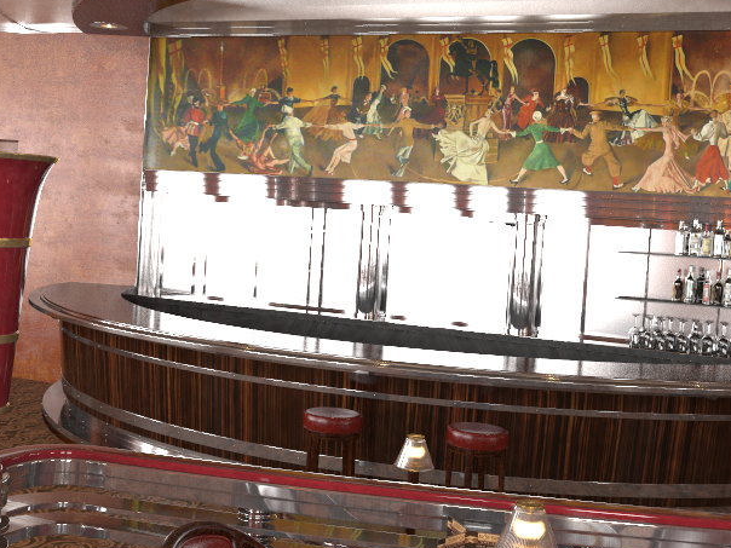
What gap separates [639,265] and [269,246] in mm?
3445

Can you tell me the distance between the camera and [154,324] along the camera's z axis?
7505 mm

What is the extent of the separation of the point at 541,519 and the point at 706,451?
16.5ft

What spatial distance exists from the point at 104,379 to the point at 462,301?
3.37 m

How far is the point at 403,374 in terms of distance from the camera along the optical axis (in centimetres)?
640

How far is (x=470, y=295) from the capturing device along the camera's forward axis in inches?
382

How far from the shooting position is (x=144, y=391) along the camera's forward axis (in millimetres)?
7583

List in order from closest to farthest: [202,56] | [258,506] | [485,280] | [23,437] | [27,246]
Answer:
[27,246] < [258,506] < [23,437] < [485,280] < [202,56]

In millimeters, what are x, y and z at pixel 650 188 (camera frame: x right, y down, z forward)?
(2317, -705, 8936)

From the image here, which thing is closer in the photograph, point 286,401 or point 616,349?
point 286,401

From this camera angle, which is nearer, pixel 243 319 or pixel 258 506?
pixel 258 506

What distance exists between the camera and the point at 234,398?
7.09m

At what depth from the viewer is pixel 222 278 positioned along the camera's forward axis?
1058cm

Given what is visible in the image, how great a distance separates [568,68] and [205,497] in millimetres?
7137

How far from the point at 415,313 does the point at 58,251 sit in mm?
3690

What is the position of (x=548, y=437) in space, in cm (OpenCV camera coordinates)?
(111, 99, 666)

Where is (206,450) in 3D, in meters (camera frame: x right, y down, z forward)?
(-1.08, 1.20, 7.26)

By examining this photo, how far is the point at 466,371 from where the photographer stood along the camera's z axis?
21.2 ft

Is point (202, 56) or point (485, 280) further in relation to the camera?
point (202, 56)

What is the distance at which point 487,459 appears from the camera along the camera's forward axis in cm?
668

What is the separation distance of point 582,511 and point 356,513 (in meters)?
0.54

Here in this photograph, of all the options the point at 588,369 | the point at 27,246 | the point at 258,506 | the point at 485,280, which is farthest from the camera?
the point at 485,280

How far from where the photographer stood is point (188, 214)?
421 inches
